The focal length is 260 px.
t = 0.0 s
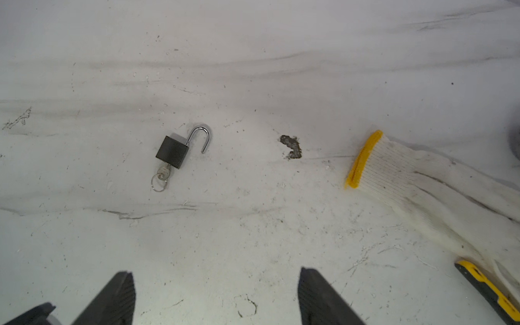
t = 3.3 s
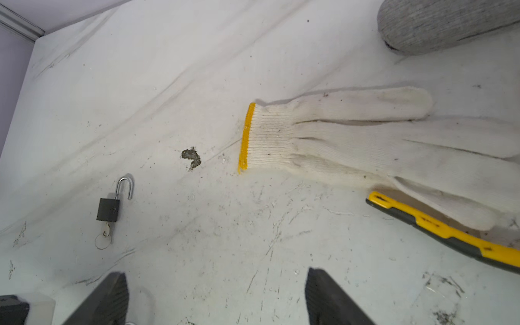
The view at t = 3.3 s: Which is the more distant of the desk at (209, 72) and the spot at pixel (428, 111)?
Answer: the desk at (209, 72)
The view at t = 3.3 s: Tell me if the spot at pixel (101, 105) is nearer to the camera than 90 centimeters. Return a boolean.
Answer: true
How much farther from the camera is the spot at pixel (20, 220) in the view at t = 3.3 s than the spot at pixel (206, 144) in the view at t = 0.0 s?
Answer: 9.9 centimeters
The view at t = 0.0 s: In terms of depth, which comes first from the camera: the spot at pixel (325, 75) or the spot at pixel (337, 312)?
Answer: the spot at pixel (337, 312)
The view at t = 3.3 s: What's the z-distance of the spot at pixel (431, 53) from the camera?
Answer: 24.3 centimeters
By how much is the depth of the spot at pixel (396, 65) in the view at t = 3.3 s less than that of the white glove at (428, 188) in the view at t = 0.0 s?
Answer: 5.4 centimeters
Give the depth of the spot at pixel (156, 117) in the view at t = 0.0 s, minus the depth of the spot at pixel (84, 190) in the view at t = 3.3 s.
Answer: -4.9 centimeters
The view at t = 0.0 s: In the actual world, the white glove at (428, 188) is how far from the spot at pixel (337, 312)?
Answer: 26.8 centimeters
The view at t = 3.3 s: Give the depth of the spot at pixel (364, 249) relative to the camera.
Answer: 23.5 centimeters
